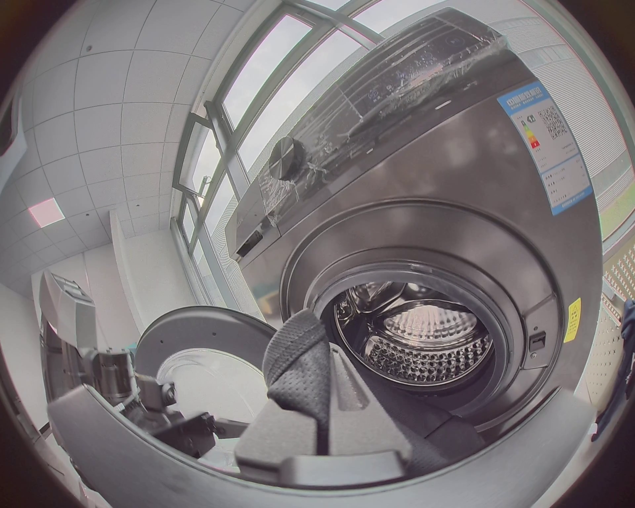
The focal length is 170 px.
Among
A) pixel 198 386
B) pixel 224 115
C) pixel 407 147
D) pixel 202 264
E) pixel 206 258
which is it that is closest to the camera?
pixel 407 147

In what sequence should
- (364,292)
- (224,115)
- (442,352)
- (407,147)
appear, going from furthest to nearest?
1. (224,115)
2. (364,292)
3. (442,352)
4. (407,147)

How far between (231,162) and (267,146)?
462 millimetres

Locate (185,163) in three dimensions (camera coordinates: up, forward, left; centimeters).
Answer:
(132.3, 194.2, 194.9)

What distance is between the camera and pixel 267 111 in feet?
3.840

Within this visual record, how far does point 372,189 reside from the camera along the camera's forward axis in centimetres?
16.6

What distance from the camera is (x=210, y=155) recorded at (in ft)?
5.781

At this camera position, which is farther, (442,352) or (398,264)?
(442,352)

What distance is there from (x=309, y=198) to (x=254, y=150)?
1559 mm

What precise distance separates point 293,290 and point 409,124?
0.291 metres

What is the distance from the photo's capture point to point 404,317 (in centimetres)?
49.0

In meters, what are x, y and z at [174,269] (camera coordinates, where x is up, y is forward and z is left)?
(-0.343, 3.056, 3.145)

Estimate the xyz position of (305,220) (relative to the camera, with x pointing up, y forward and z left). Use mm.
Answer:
(45, 231, 18)

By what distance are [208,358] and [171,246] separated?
429.1cm

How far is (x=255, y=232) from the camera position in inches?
11.88

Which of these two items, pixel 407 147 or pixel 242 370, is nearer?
pixel 407 147

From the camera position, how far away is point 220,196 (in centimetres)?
192.4

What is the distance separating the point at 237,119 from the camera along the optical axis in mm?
1391

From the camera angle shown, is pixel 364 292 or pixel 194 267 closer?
pixel 364 292

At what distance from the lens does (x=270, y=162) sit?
0.736ft

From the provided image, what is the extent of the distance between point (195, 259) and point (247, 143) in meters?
2.800

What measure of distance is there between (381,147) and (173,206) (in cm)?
420.1

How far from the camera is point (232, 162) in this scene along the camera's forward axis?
1468 mm
